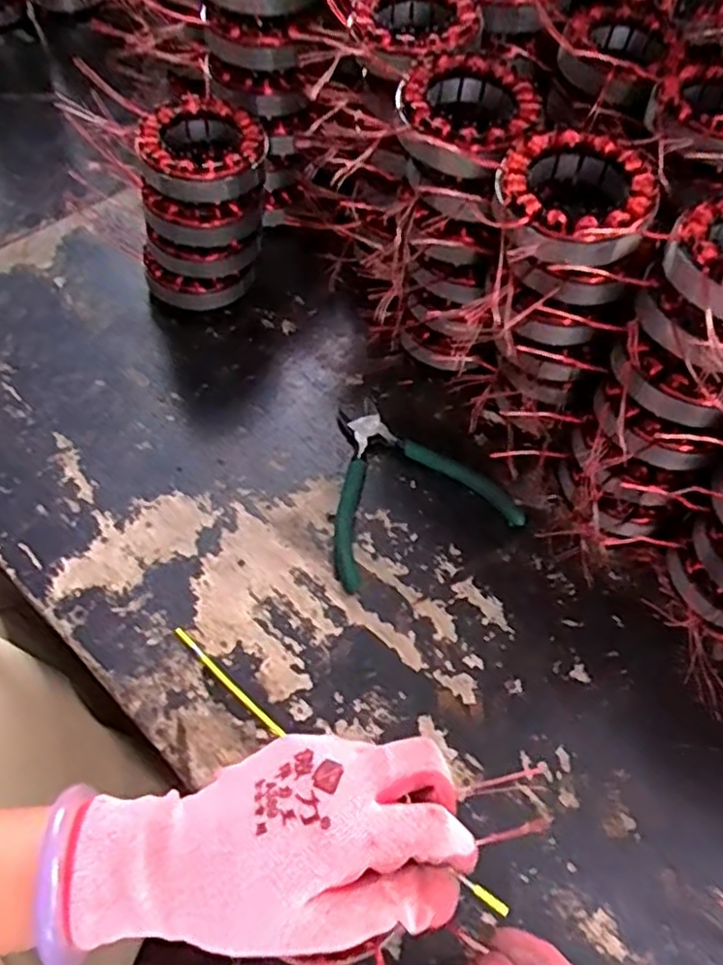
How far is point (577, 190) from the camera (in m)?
0.358
